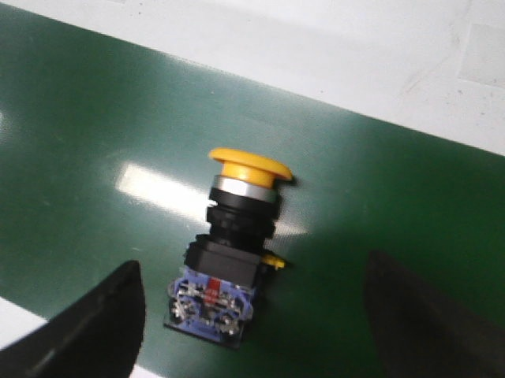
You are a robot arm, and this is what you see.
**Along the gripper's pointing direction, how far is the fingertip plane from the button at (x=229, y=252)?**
Approximately 0.036 m.

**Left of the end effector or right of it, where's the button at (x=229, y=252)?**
Left.

